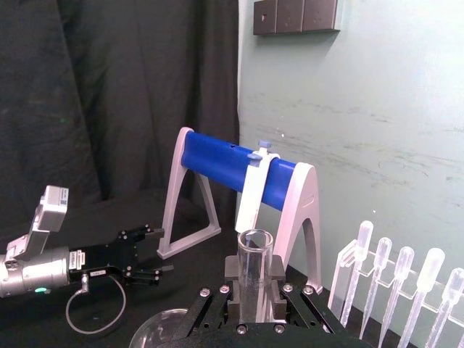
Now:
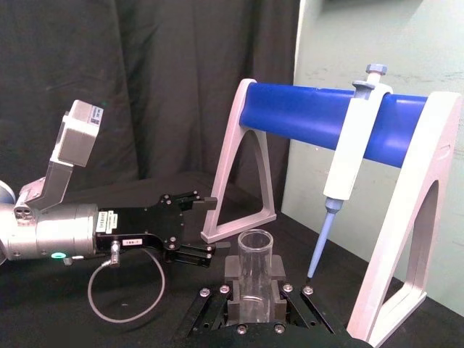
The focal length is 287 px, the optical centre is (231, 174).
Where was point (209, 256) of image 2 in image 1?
[157, 278]
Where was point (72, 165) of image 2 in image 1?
[48, 231]
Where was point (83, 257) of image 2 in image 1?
[59, 287]
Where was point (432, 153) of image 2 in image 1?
[296, 205]
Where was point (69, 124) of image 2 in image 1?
[46, 207]
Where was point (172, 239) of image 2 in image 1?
[129, 268]
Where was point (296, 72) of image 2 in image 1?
[240, 95]
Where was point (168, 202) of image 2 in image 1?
[125, 237]
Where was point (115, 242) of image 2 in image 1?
[84, 275]
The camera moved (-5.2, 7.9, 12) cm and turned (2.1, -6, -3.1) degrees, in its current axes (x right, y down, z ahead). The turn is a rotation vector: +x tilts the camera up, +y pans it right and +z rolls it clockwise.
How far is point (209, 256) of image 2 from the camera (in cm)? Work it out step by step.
Same point in image 1: (157, 278)
Lens distortion: small
Corrected for the turn = (157, 278) rotated by (-2.1, 6, 3.1) degrees = (182, 284)
Shift in y = 284 - 256 = 28 px
Pixels from centre = 284 - 174 = 110 px
Depth = (focal length * move down - pixels from centre * move ahead) / shift = (287 * 7.9 - 110 * 12) / 28 = (2267.3 - 1320) / 28 = 947.3 / 28 = 33.8 cm
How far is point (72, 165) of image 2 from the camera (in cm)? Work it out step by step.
Same point in image 1: (48, 231)
Lens distortion: small
Corrected for the turn = (48, 231) rotated by (-2.1, 6, 3.1) degrees = (84, 230)
Shift in y = 230 - 165 = 65 px
Pixels from centre = 230 - 174 = 56 px
Depth = (focal length * move down - pixels from centre * move ahead) / shift = (287 * 7.9 - 56 * 12) / 65 = (2267.3 - 672) / 65 = 1595.3 / 65 = 24.5 cm
